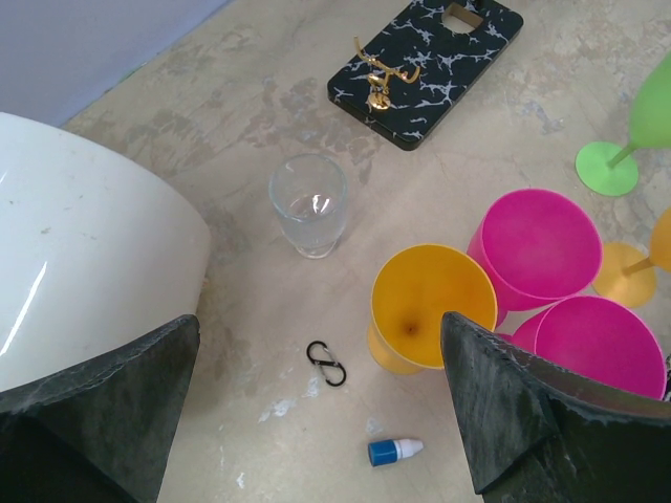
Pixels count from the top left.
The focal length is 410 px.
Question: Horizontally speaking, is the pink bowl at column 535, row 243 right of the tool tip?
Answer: yes

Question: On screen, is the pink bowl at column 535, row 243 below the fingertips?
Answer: no

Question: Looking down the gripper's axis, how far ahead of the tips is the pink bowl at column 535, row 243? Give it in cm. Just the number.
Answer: 15.0

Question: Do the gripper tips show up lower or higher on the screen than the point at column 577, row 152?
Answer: lower

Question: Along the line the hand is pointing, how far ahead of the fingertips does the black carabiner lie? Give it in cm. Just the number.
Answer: 11.8

